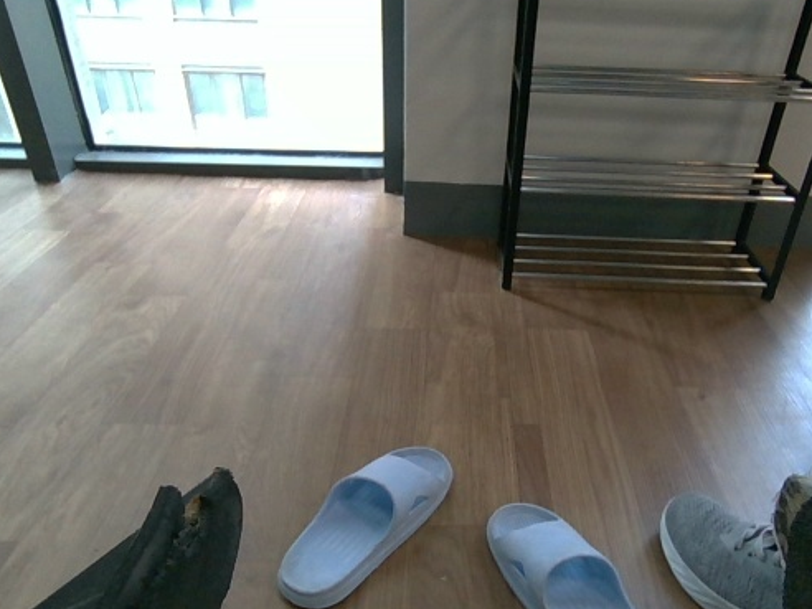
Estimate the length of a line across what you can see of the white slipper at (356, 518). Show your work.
True size ≈ 9.7 cm
Edges: (330, 491), (390, 553)
Size in the image = √((390 − 330)² + (553 − 491)²) = 86 px
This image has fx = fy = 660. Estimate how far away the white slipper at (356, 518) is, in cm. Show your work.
Depth = focal length × true size ÷ size in the image = 660 × 9.7 ÷ 86 = 74.4 cm
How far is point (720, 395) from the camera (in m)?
0.93
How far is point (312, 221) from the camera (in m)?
1.47
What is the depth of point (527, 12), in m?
1.00
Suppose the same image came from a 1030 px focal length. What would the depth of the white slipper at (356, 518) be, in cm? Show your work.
Depth = focal length × true size ÷ size in the image = 1030 × 9.7 ÷ 86 = 116.2 cm
